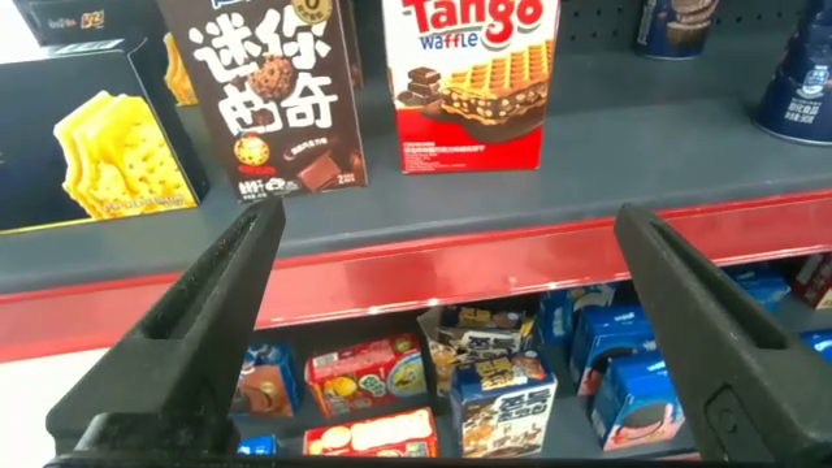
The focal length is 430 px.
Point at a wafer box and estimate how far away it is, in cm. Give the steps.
Position in the image: (475, 78)
Endpoints: (390, 87), (549, 87)
Size in pixels = 549 - 390 = 159 px
True size ≈ 9.8 cm
Distance from the camera = focal length · true size / size in pixels = 430 · 9.8 / 159 = 26.5 cm
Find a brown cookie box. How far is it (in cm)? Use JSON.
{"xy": [267, 91], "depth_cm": 24.6}
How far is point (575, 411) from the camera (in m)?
0.596
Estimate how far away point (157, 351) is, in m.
0.074
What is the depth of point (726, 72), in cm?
42.5
